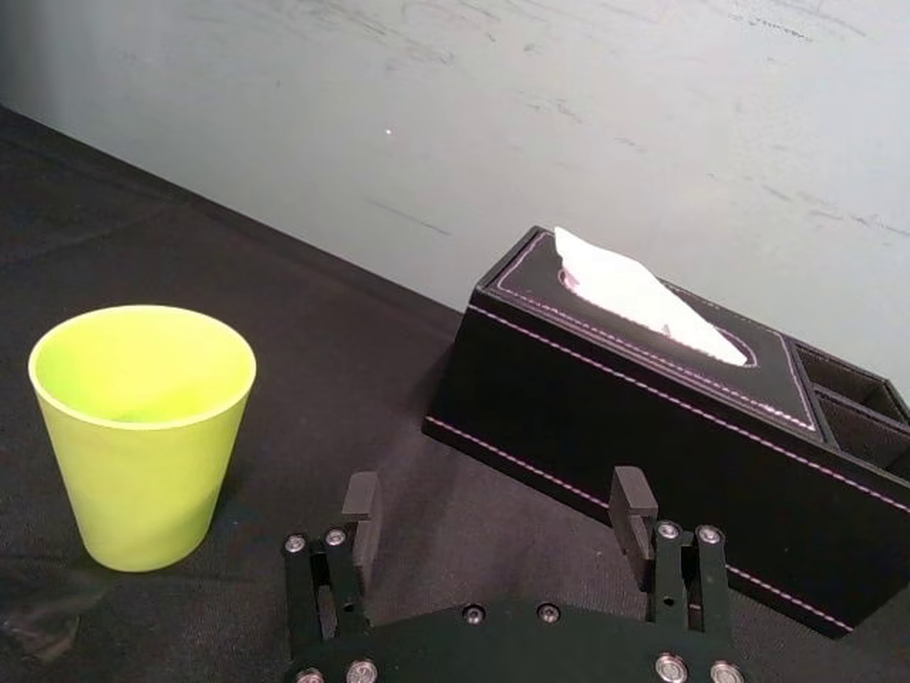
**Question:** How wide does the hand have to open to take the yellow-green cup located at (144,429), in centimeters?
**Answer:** 5.9 centimeters

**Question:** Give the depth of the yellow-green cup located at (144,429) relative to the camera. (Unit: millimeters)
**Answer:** 154 millimeters

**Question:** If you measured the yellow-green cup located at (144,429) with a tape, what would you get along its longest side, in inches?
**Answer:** 3.7 inches

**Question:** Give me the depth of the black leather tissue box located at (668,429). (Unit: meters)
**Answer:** 0.260 meters

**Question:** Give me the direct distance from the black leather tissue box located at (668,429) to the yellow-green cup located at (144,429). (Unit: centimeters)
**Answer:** 21.3 centimeters

